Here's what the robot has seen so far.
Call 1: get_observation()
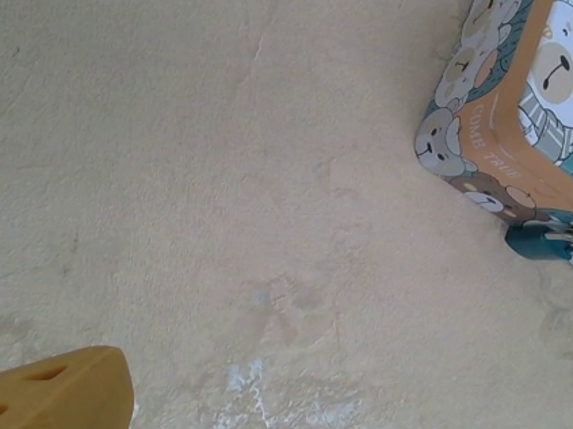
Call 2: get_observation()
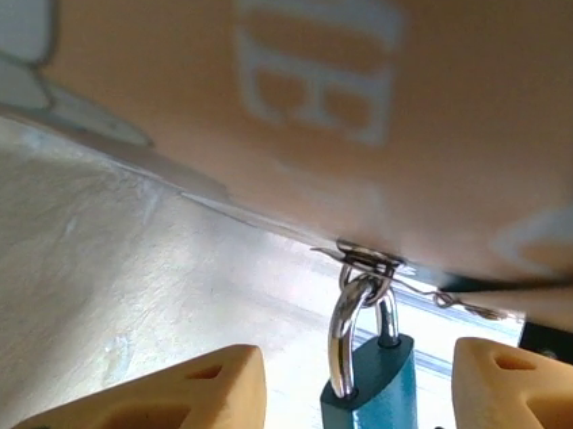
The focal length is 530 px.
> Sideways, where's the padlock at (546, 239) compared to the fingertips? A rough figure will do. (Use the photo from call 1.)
Probably 10 cm right.
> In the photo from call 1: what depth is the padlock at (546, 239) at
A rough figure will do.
About 27 cm.
